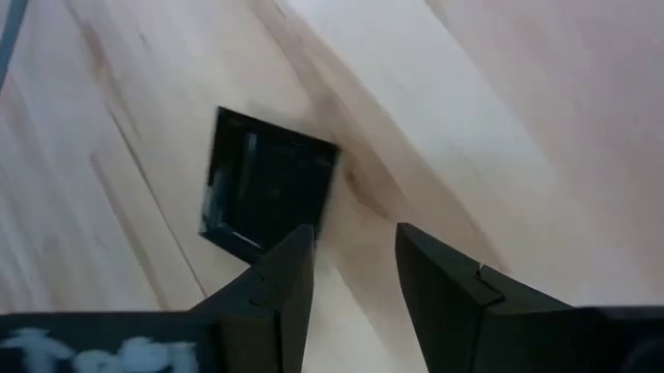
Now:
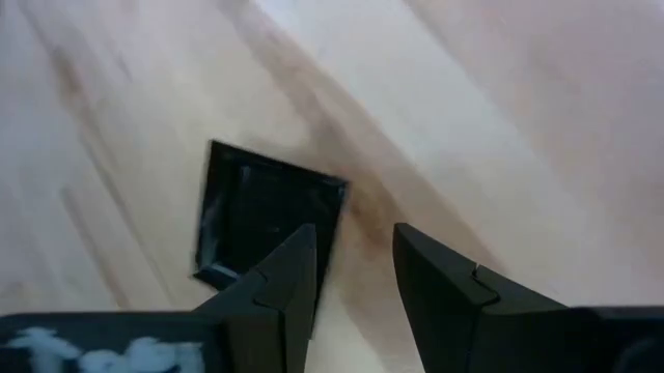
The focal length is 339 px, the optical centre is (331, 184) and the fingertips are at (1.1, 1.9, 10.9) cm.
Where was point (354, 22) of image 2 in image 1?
out of view
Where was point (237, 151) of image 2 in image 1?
[243, 118]
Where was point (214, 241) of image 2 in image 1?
[221, 204]
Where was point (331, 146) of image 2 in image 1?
[331, 117]
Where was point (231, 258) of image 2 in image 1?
[236, 220]
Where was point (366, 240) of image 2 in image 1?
[359, 205]
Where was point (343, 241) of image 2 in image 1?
[337, 203]
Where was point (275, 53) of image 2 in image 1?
[283, 28]
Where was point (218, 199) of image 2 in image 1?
[226, 164]
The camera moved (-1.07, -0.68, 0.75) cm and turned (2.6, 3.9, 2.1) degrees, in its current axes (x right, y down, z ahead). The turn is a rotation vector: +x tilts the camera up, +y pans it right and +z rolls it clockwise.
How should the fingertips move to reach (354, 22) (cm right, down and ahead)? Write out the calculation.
In image 1: out of view, so can't triangulate
Depth by eye ~ 12.4 cm
Right of the camera = (x - centre x) * depth / focal length = (354 - 331) * 12.4 / 339 = 0.8 cm
Down from the camera = (y - centre y) * depth / focal length = (22 - 184) * 12.4 / 339 = -5.9 cm
From the fingertips = (right, down, depth) - fingertips = (0.8, -5.9, 12.4) - (1.1, 1.9, 10.9) = (-0.3, -7.8, 1.5) cm
Between the fingers? no
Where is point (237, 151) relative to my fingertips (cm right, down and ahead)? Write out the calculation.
In image 1: (243, 118)
Lens distortion: small
Corrected for the turn = (243, 118) rotated by (-2.6, -3.9, -2.1) degrees = (217, 136)
Shift in x = 217 - 237 = -20 px
Pixels from centre = 217 - 331 = -114 px
Depth = (focal length * move right - pixels from centre * move ahead) / shift = (339 * (-1.07) - (-114) * 0.75) / (-20) = (-362.73 - (-85.5)) / (-20) = -277.23 / (-20) = 13.9 cm
Right of the camera = (x - centre x) * depth / focal length = (237 - 331) * 13.9 / 339 = -3.9 cm
Down from the camera = (y - centre y) * depth / focal length = (151 - 184) * 13.9 / 339 = -1.4 cm
From the fingertips = (right, down, depth) - fingertips = (-3.9, -1.4, 13.9) - (1.1, 1.9, 10.9) = (-5.0, -3.3, 3.0) cm
Between the fingers? no
